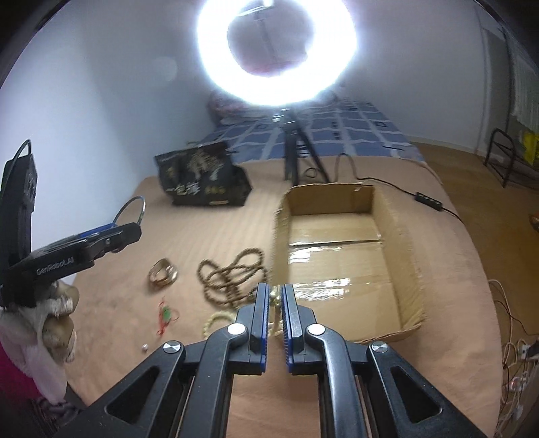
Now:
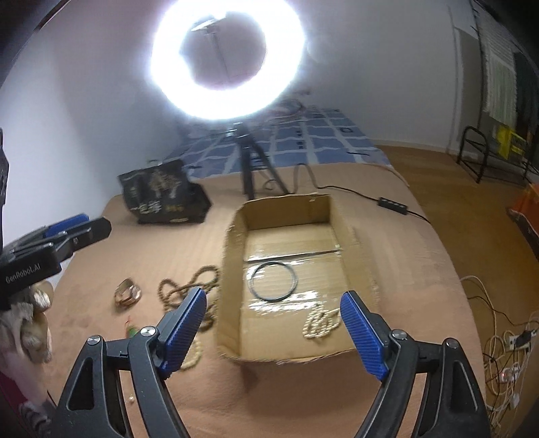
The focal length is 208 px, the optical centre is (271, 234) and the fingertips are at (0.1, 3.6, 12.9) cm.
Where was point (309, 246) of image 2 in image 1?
[352, 234]
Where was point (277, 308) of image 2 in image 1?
[323, 292]
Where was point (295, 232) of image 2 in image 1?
[338, 219]
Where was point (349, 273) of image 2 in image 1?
[390, 262]
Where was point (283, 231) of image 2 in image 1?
[326, 218]
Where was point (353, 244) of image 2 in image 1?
[397, 234]
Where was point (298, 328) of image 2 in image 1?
[345, 312]
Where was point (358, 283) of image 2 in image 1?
[400, 272]
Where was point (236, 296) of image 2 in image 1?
[283, 279]
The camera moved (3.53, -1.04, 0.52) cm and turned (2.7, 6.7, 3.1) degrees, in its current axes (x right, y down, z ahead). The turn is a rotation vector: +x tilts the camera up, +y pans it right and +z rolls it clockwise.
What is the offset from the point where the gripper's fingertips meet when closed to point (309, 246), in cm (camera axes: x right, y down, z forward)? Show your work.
Same point in image 1: (352, 234)
Lens distortion: too large to triangulate
Estimated depth ≈ 34.1 cm
Right of the camera = (x − centre x) × depth / focal length = (309 − 271) × 34.1 / 208 = 6.2 cm
Down from the camera = (y − centre y) × depth / focal length = (246 − 234) × 34.1 / 208 = 2.0 cm
From the fingertips = (right, down, depth) − fingertips = (6.2, 2.0, 34.1) − (0.1, 3.6, 12.9) = (6.1, -1.6, 21.2) cm
Between the fingers? no
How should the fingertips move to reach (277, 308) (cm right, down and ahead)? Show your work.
Same point in image 1: (323, 292)
Lens distortion: too large to triangulate
Estimated depth ≈ 26.8 cm
Right of the camera ≈ 0.8 cm
Down from the camera ≈ 10.0 cm
From the fingertips = (right, down, depth) − fingertips = (0.8, 10.0, 26.8) − (0.1, 3.6, 12.9) = (0.7, 6.4, 13.9) cm
Between the fingers? no
